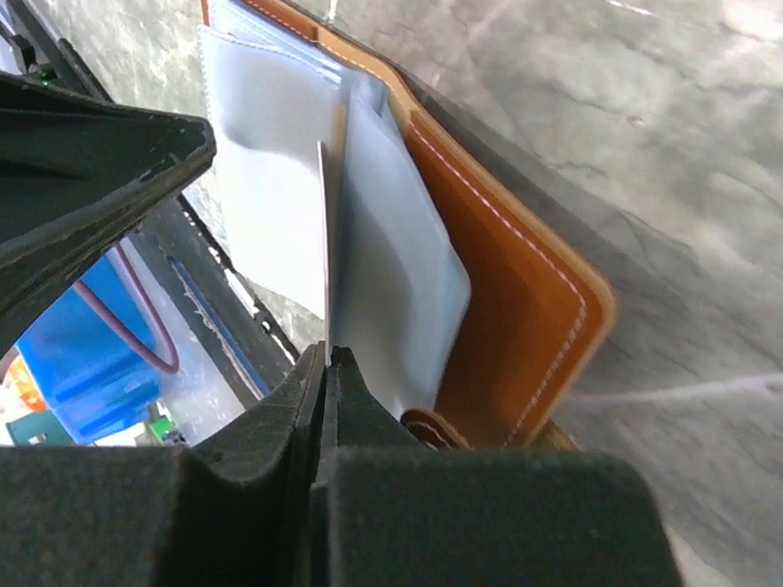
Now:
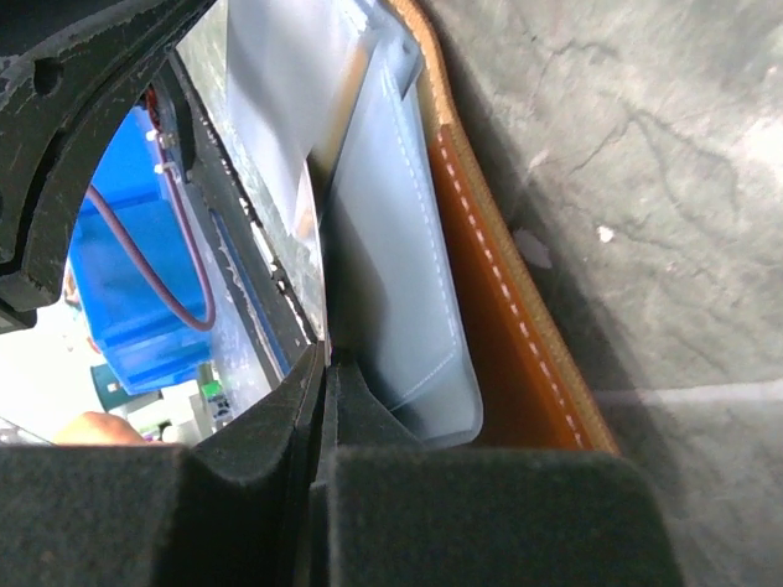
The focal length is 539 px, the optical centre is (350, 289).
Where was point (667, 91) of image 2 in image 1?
[644, 201]
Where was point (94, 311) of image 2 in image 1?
[41, 369]
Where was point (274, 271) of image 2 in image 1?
[256, 313]
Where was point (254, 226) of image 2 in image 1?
[228, 272]
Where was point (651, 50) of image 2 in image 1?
[631, 175]
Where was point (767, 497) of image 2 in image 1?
[734, 453]
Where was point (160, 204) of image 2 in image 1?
hidden
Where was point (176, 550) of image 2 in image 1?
on the gripper
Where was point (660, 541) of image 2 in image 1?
on the gripper
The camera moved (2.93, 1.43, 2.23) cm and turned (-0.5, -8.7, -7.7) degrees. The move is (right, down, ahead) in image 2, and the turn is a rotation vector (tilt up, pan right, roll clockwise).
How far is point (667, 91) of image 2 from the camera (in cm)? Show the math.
Same point in image 1: (644, 201)
Lens distortion: small
Corrected for the turn = (644, 201) rotated by (0.5, 8.7, 7.7) degrees = (772, 237)
Shift in y = 237 - 91 = 146 px
Pixels from centre = 237 - 289 = -52 px
Depth = (focal length * move down - pixels from centre * move ahead) / shift = (539 * 1.43 - (-52) * 2.23) / 146 = (770.77 - (-115.96)) / 146 = 886.73 / 146 = 6.1 cm
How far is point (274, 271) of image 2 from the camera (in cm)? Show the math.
Same point in image 1: (256, 313)
Lens distortion: small
Corrected for the turn = (256, 313) rotated by (0.5, 8.7, 7.7) degrees = (337, 301)
Shift in x = 337 - 274 = 63 px
Pixels from centre = 337 - 350 = -13 px
Depth = (focal length * move right - pixels from centre * move ahead) / shift = (539 * 2.93 - (-13) * 2.23) / 63 = (1579.27 - (-28.99)) / 63 = 1608.26 / 63 = 25.5 cm
